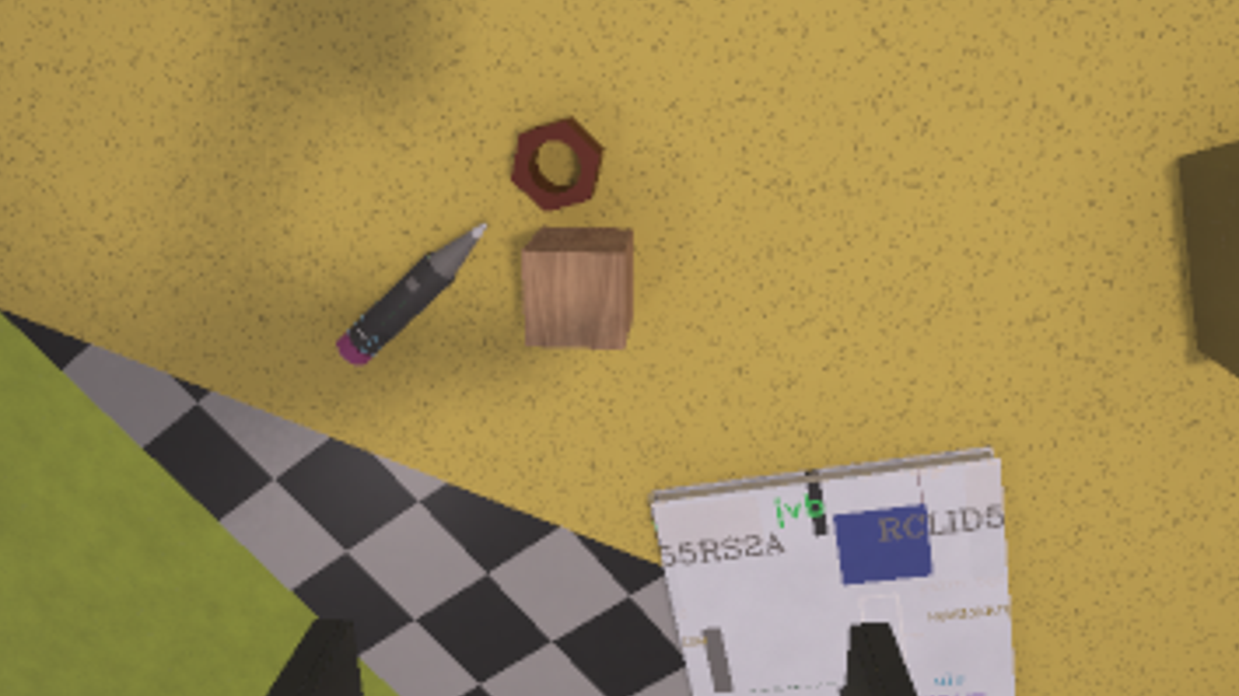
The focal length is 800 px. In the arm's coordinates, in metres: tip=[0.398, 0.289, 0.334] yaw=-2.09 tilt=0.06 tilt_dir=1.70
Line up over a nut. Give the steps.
Nut: at (540, 180)
Spot straight below the gripper: (676, 237)
Gap right in the image: about -0.055 m
Gap up in the image: about 0.025 m
Image right, in the arm's axes = (cos(yaw), sin(yaw)) = (cos(-2.09), sin(-2.09)) = (-0.496, -0.868)
Image up, in the arm's axes = (-sin(yaw), cos(yaw)) = (0.868, -0.496)
Move = gap right * image right + gap up * image up = -0.055 * (-0.496, -0.868) + 0.025 * (0.868, -0.496) = (0.049, 0.035) m
New position = tip + move = (0.398, 0.289) + (0.049, 0.035) = (0.447, 0.324) m
Distance to move = sqrt(0.049^2 + 0.035^2) = 0.060 m
Lined up to begin with (within 0.02 m)? 0.060 >= 0.02, so no
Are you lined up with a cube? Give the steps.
Cube: at (579, 288)
Spot straight below the gripper: (676, 237)
Gap right in the image: about -0.036 m
Gap up in the image: about -0.010 m
Image right, in the arm's axes = (cos(yaw), sin(yaw)) = (cos(-2.09), sin(-2.09)) = (-0.496, -0.868)
Image up, in the arm's axes = (-sin(yaw), cos(yaw)) = (0.868, -0.496)
Move = gap right * image right + gap up * image up = -0.036 * (-0.496, -0.868) + (-0.010) * (0.868, -0.496) = (0.009, 0.036) m
New position = tip + move = (0.398, 0.289) + (0.009, 0.036) = (0.407, 0.325) m
Distance to move = sqrt(0.009^2 + 0.036^2) = 0.037 m
Lined up (within 0.02 m)? 0.037 >= 0.02, so no
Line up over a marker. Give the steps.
Marker: at (404, 299)
Spot straight below the gripper: (676, 237)
Gap right in the image: about -0.114 m
Gap up in the image: about -0.024 m
Image right, in the arm's axes = (cos(yaw), sin(yaw)) = (cos(-2.09), sin(-2.09)) = (-0.496, -0.868)
Image up, in the arm's axes = (-sin(yaw), cos(yaw)) = (0.868, -0.496)
Move = gap right * image right + gap up * image up = -0.114 * (-0.496, -0.868) + (-0.024) * (0.868, -0.496) = (0.036, 0.111) m
New position = tip + move = (0.398, 0.289) + (0.036, 0.111) = (0.434, 0.400) m
Distance to move = sqrt(0.036^2 + 0.111^2) = 0.117 m
Lined up to begin with (within 0.02 m)? 0.117 >= 0.02, so no
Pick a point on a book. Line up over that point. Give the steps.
Book: at (789, 620)
Spot straight below the gripper: (676, 237)
Gap right in the image: about 0.055 m
Gap up in the image: about -0.185 m
Image right, in the arm's axes = (cos(yaw), sin(yaw)) = (cos(-2.09), sin(-2.09)) = (-0.496, -0.868)
Image up, in the arm's axes = (-sin(yaw), cos(yaw)) = (0.868, -0.496)
Move = gap right * image right + gap up * image up = 0.055 * (-0.496, -0.868) + (-0.185) * (0.868, -0.496) = (-0.188, 0.044) m
New position = tip + move = (0.398, 0.289) + (-0.188, 0.044) = (0.210, 0.333) m
Distance to move = sqrt((-0.188)^2 + 0.044^2) = 0.193 m
Lined up to begin with (within 0.02 m)? 0.193 >= 0.02, so no
